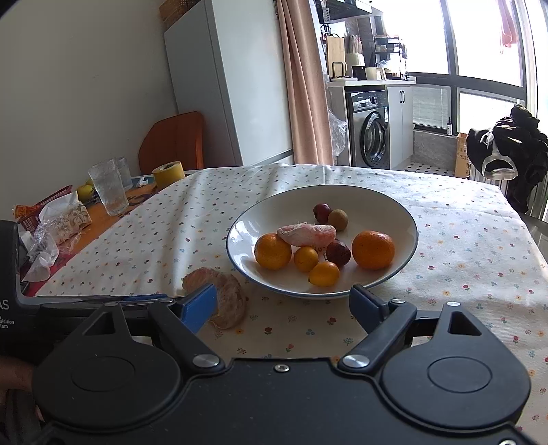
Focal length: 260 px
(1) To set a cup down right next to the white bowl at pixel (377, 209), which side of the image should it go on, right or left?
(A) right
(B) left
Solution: A
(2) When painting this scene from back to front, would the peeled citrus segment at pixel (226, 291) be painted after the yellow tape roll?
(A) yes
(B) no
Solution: A
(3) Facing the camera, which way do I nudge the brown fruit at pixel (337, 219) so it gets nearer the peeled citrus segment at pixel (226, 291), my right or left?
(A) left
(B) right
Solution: B
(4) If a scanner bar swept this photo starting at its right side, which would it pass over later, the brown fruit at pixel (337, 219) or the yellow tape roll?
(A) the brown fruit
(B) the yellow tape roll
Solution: B
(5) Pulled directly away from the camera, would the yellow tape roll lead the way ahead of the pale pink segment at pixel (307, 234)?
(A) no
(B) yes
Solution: B
